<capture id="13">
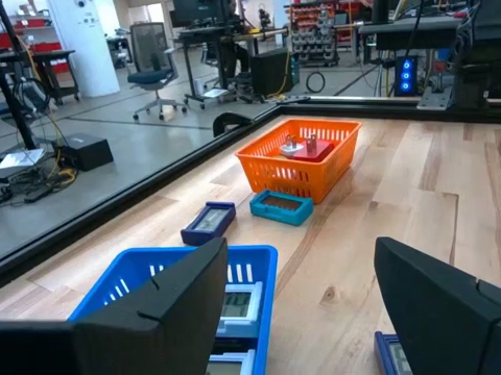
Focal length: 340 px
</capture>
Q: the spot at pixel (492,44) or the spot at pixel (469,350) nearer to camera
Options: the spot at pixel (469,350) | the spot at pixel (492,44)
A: the spot at pixel (469,350)
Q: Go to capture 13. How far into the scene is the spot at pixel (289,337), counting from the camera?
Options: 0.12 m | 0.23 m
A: 0.23 m
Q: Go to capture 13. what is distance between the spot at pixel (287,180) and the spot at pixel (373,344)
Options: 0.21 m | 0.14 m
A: 0.21 m
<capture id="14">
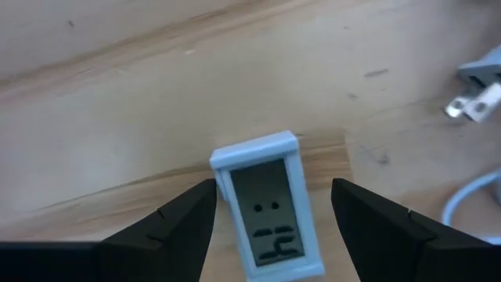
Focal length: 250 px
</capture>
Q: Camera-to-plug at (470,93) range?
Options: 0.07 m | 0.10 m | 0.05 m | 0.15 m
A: 0.10 m
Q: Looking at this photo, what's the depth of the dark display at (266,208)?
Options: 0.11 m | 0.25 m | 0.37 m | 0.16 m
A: 0.11 m
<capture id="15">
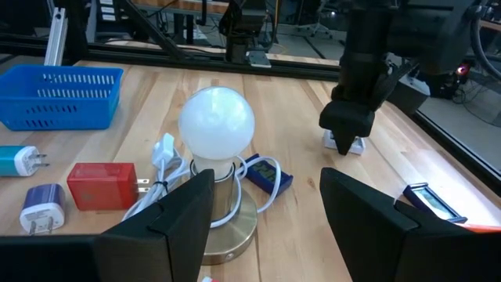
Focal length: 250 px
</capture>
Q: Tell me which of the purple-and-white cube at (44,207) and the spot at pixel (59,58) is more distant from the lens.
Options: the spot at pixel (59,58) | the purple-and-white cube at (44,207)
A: the spot at pixel (59,58)
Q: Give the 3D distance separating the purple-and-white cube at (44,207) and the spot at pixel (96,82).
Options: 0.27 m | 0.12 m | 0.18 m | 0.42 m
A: 0.27 m
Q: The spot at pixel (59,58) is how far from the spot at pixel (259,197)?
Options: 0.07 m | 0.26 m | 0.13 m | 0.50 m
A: 0.50 m
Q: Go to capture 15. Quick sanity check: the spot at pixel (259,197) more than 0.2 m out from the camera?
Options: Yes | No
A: Yes
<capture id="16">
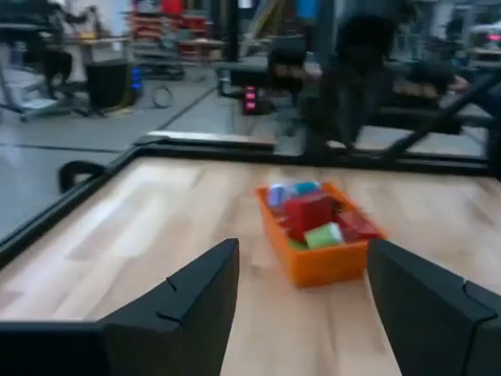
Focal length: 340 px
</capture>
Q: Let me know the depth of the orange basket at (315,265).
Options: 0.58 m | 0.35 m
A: 0.35 m
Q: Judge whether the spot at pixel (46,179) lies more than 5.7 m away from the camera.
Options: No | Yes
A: No
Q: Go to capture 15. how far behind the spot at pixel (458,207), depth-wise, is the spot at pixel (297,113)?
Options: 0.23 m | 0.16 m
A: 0.16 m
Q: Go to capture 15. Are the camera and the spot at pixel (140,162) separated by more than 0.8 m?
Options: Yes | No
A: No
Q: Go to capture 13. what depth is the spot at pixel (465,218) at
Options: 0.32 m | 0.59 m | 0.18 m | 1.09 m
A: 0.32 m
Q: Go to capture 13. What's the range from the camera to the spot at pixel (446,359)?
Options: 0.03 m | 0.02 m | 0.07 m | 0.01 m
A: 0.07 m
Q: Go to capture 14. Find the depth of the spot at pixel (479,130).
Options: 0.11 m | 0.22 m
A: 0.11 m
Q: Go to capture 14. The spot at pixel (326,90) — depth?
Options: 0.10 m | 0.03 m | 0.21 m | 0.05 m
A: 0.10 m
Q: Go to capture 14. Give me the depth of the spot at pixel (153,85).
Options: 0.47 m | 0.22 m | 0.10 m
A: 0.10 m
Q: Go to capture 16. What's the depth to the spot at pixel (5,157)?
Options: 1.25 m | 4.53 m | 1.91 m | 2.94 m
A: 2.94 m
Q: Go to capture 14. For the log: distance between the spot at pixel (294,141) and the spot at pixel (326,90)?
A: 0.03 m
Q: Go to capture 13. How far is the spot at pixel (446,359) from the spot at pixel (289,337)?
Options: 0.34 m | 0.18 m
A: 0.18 m
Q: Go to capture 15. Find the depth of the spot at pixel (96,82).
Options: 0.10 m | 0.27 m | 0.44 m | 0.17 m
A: 0.44 m
